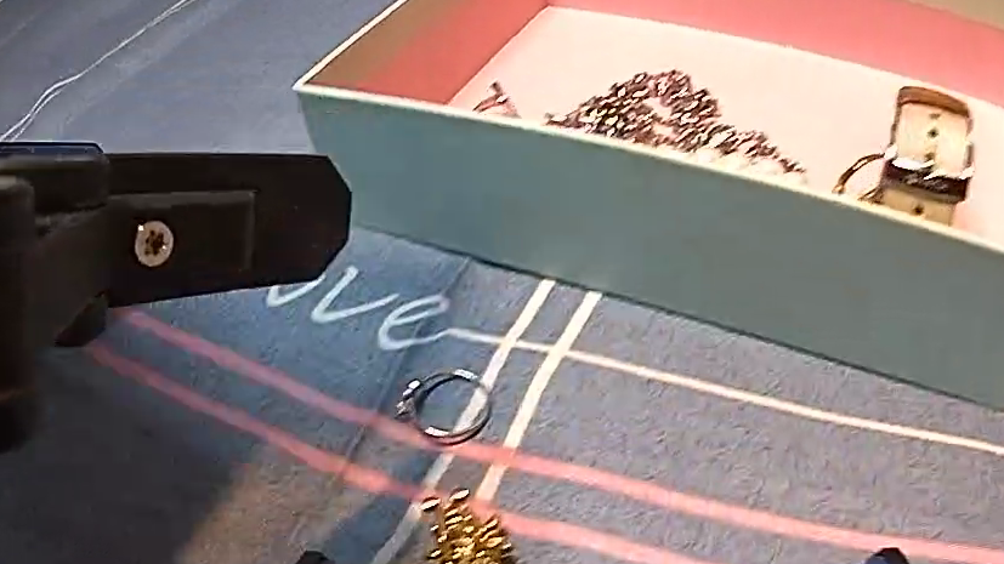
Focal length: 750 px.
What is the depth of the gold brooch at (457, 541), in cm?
15.4
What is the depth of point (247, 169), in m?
0.09
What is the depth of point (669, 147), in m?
0.23
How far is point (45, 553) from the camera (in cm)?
14.0
